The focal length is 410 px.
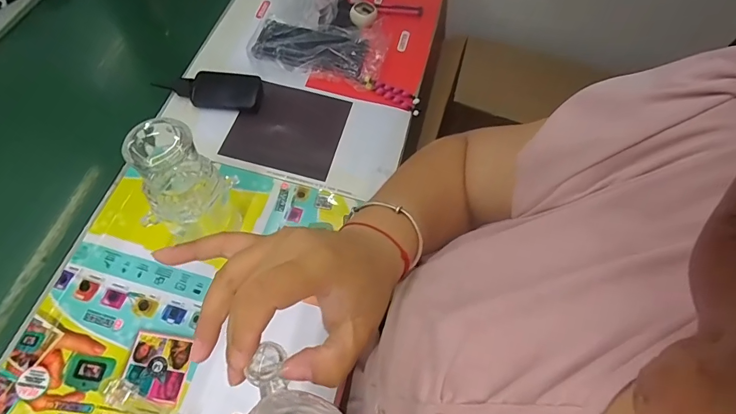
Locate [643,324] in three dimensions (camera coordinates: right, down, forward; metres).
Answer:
(0.133, 0.057, 0.209)

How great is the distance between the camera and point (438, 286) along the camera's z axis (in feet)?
1.001

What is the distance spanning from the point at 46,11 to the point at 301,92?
0.514 meters

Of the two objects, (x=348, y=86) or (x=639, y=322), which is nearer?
(x=639, y=322)

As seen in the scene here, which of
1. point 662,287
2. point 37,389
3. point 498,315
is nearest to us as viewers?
point 662,287

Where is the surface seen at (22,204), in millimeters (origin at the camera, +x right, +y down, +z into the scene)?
(-684, -6, 788)

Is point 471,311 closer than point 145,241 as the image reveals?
Yes

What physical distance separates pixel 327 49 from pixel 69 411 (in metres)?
0.520

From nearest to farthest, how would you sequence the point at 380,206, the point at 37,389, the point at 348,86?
the point at 380,206
the point at 37,389
the point at 348,86

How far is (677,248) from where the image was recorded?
0.209 m

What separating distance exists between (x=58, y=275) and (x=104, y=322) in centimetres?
8.2

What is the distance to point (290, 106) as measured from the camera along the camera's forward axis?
1.951 ft

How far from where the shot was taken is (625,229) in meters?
0.227

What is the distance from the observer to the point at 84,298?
1.421 feet

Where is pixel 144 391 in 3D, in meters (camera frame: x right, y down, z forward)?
(-0.219, 0.181, 0.400)

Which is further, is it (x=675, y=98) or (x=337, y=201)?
(x=337, y=201)

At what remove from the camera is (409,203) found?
0.402 m

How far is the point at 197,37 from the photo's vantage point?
78.2cm

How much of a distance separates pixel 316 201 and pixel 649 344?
1.230 ft

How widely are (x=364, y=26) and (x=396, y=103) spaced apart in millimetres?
152

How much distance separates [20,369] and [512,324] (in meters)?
0.460

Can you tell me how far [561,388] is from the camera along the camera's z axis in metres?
0.229

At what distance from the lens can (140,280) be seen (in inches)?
17.71
